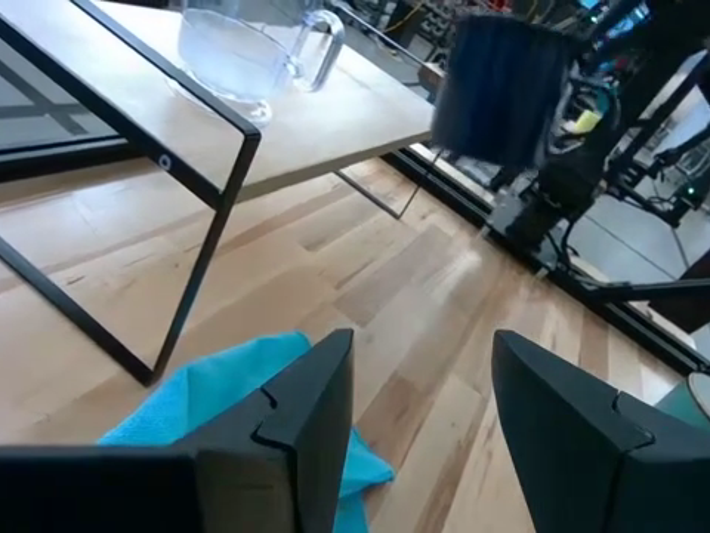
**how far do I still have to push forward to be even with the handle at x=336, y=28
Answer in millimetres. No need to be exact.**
203 millimeters

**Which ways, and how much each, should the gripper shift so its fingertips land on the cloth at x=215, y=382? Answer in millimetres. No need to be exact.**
left: 117 millimeters, down: 110 millimeters and forward: 156 millimeters

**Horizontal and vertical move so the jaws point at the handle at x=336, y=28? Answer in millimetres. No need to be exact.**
left: 40 millimeters and up: 92 millimeters

